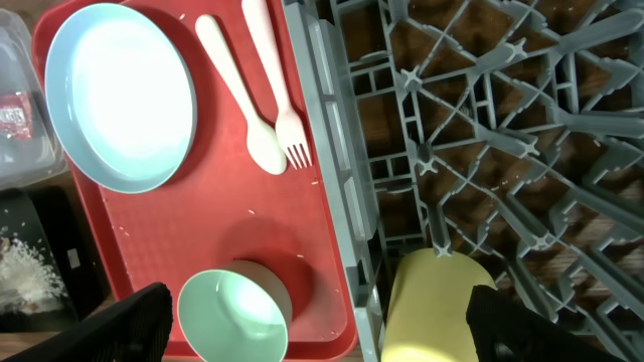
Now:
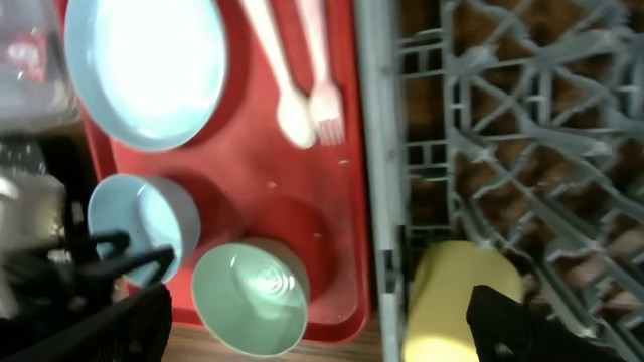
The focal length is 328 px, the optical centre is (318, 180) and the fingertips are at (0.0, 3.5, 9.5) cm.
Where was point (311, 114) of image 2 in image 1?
[278, 141]
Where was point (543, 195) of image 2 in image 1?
[505, 194]
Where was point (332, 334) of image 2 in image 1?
[326, 351]
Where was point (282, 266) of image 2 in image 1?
[259, 287]
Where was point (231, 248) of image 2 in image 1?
[214, 274]
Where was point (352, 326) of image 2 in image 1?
[346, 341]
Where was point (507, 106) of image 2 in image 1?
[455, 114]
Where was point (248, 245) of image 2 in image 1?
[227, 270]
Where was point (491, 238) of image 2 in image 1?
[459, 242]
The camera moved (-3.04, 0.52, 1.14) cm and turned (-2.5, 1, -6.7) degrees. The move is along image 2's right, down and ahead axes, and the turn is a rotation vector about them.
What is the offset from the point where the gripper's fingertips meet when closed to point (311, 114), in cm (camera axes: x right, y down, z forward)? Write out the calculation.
Match in image 1: (278, 141)
Lens distortion: small
With the camera's turn undone = (278, 141) rotated by (2.5, -1, 6.7) degrees = (278, 122)
Disparity in x = 278 - 311 = -33 px
Pixels from centre = 278 - 318 = -40 px
Depth = (focal length * move right - pixels from centre * move ahead) / disparity = (328 * (-3.04) - (-40) * 1.14) / (-33) = (-997.12 - (-45.6)) / (-33) = -951.52 / (-33) = 28.8 cm
Right of the camera = (x - centre x) * depth / focal length = (311 - 318) * 28.8 / 328 = -0.6 cm
Down from the camera = (y - centre y) * depth / focal length = (114 - 180) * 28.8 / 328 = -5.8 cm
Offset = (right, down, depth) - fingertips = (-0.6, -5.8, 28.8) - (0.0, 3.5, 9.5) = (-0.6, -9.3, 19.3) cm
Between the fingers? no
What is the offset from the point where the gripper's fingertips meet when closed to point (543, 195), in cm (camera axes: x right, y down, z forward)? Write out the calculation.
Match in image 1: (505, 194)
Lens distortion: small
With the camera's turn undone = (505, 194) rotated by (2.5, -1, 6.7) degrees = (495, 201)
Disparity in x = 495 - 543 = -48 px
Pixels from centre = 495 - 318 = 177 px
Depth = (focal length * move right - pixels from centre * move ahead) / disparity = (328 * (-3.04) - 177 * 1.14) / (-48) = (-997.12 - 201.78) / (-48) = -1198.9 / (-48) = 25.0 cm
Right of the camera ~ 17.4 cm
Down from the camera ~ 1.2 cm
Offset = (right, down, depth) - fingertips = (17.4, 1.2, 25.0) - (0.0, 3.5, 9.5) = (17.4, -2.3, 15.5) cm
Between the fingers? no
